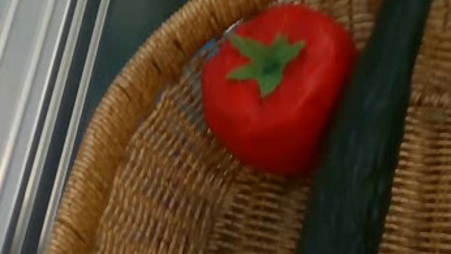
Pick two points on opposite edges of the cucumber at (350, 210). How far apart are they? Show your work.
Real span ≈ 3.4 cm
Edge pixels: (308, 200), (385, 220)
Apparent span = √((385 − 308)² + (220 − 200)²) = 80 px
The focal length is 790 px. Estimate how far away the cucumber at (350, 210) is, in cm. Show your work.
Distance = focal length × real span / apparent span = 790 × 3.4 / 80 = 33.6 cm
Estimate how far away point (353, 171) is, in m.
0.335
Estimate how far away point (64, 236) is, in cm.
35.0
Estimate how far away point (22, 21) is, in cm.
52.7
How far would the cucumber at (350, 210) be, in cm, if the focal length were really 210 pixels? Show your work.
Distance = focal length × real span / apparent span = 210 × 3.4 / 80 = 8.9 cm
